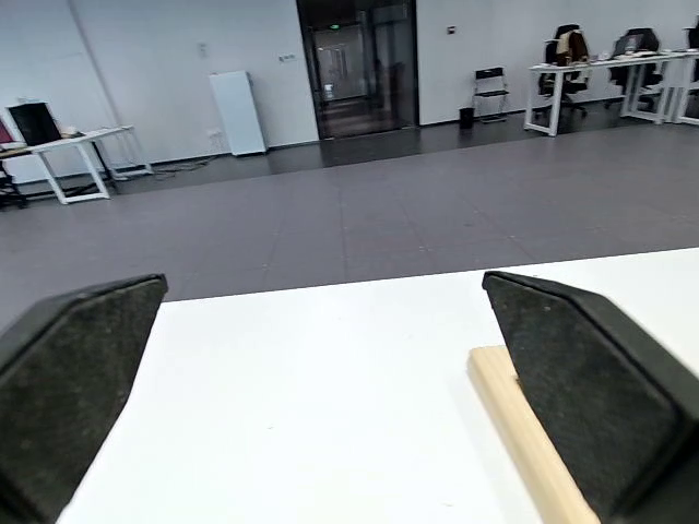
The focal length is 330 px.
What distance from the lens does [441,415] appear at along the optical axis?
26.4cm

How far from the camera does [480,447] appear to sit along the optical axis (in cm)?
23.8

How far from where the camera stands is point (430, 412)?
26.8 centimetres

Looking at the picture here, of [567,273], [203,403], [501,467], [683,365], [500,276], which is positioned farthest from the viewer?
[567,273]

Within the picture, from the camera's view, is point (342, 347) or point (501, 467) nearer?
point (501, 467)

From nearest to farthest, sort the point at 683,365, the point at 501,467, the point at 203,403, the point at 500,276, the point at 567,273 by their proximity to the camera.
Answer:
the point at 683,365 < the point at 500,276 < the point at 501,467 < the point at 203,403 < the point at 567,273

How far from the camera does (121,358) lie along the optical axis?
0.252ft

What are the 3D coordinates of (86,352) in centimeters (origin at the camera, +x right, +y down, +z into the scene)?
(-5.2, 1.5, 6.6)

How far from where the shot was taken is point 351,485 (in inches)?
8.95

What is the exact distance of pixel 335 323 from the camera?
0.39 meters

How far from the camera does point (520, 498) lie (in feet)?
0.68

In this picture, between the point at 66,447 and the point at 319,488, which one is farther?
the point at 319,488

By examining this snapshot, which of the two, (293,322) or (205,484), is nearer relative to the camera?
(205,484)

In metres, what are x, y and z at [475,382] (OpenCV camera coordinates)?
(0.112, 0.093, 0.287)

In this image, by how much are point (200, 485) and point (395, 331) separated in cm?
22.0

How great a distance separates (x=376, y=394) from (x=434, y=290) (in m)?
0.18

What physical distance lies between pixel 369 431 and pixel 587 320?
9.15 inches

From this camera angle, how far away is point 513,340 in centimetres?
8.4

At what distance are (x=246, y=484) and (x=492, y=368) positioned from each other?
217mm

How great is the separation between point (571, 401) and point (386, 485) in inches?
7.82

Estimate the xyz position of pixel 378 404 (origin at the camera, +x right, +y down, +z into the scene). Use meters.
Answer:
(0.027, 0.110, 0.282)

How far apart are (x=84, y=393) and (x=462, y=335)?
1.075 ft

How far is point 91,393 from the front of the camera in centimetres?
6.7
